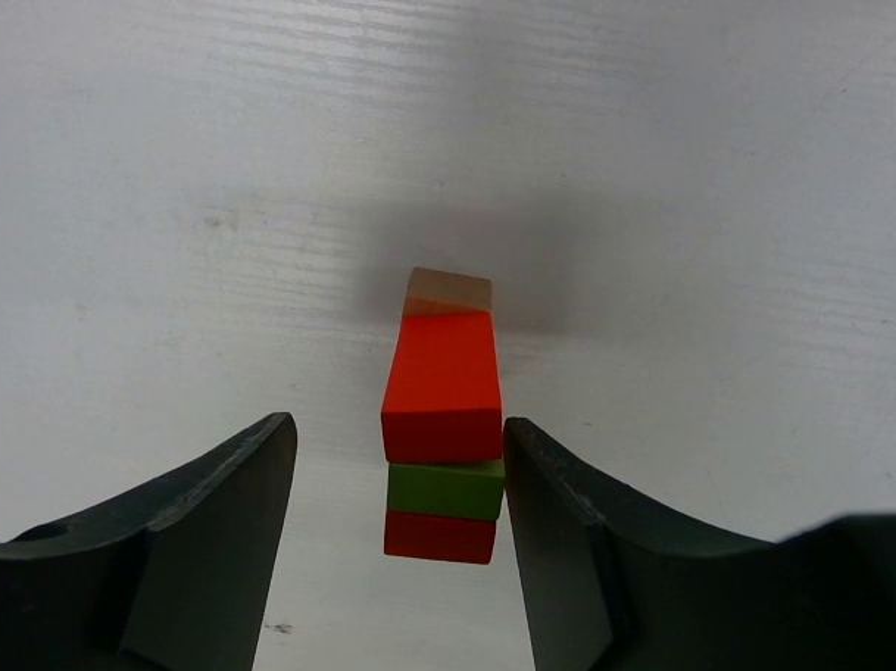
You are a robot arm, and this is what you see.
The wood block tower near x=443, y=425 closer than 0.01 m to the fingertips? (Y/N) N.
